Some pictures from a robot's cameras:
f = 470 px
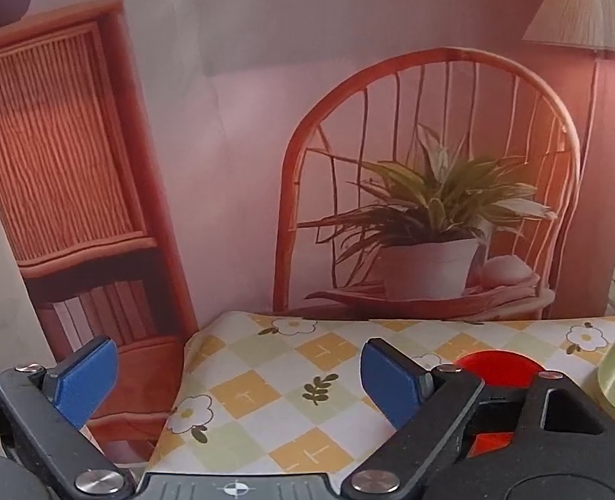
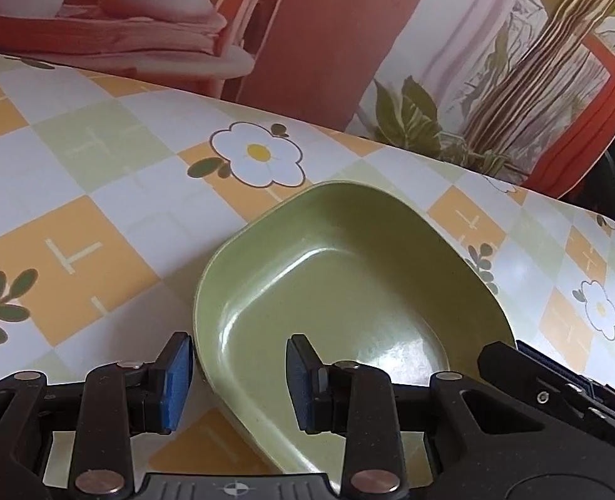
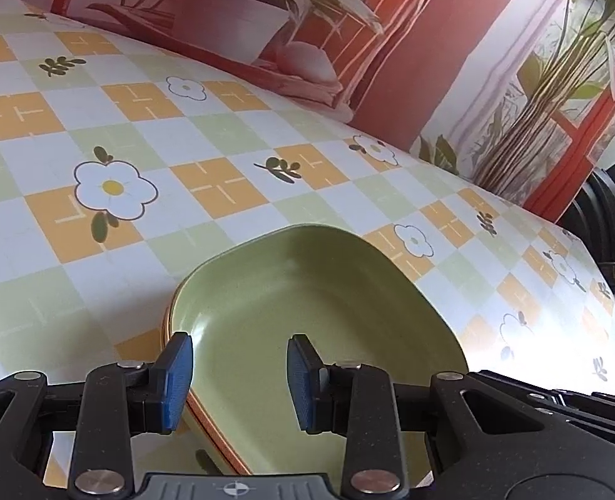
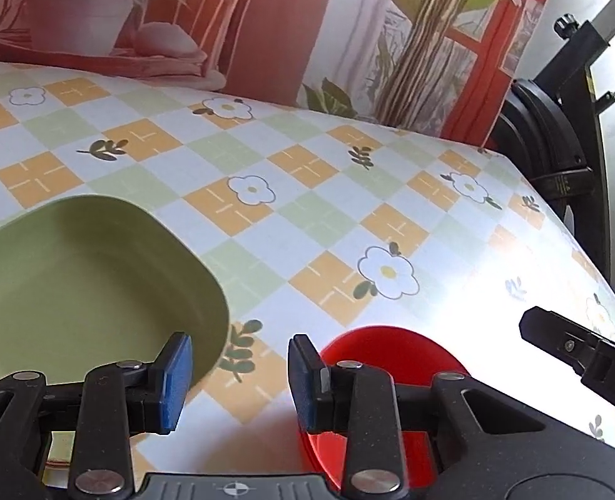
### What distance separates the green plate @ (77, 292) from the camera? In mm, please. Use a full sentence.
In this image, the depth of the green plate @ (77, 292) is roughly 267 millimetres.

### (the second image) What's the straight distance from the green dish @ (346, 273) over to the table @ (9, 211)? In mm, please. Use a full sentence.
The table @ (9, 211) lies at a distance from the green dish @ (346, 273) of about 157 millimetres.

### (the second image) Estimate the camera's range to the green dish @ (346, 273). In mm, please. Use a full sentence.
Relative to the camera, the green dish @ (346, 273) sits at a depth of 219 millimetres.

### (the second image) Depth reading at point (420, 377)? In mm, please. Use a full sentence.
The picture puts point (420, 377) at a depth of 208 millimetres.

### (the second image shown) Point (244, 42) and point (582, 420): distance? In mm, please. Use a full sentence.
The straight-line distance between point (244, 42) and point (582, 420) is 349 millimetres.

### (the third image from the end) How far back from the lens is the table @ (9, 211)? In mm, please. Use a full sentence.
The z-distance from the camera to the table @ (9, 211) is 174 millimetres.

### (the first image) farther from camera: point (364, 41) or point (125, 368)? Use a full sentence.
Seen from the camera, of point (364, 41) and point (125, 368) the further one is point (125, 368).

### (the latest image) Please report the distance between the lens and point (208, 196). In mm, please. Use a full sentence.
Judging by eye, point (208, 196) is 380 millimetres from the camera.

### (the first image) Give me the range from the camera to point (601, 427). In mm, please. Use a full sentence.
From where the picture was taken, point (601, 427) is about 78 millimetres away.

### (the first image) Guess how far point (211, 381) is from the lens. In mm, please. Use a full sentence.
Point (211, 381) lies at roughly 486 millimetres from the camera.

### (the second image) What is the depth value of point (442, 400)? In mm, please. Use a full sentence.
The camera sees point (442, 400) at a depth of 88 millimetres.

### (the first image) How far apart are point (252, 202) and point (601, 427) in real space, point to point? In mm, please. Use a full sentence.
Going straight from point (252, 202) to point (601, 427) covers 479 millimetres.

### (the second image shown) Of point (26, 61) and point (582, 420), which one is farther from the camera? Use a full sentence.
Measured from the camera, the farther of point (582, 420) and point (26, 61) is point (26, 61).

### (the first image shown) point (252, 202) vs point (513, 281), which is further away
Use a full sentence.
Checking point (252, 202) against point (513, 281), the farther from the camera turns out to be point (513, 281).

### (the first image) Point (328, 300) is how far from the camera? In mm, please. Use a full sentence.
Point (328, 300) appears at a camera distance of 630 millimetres.

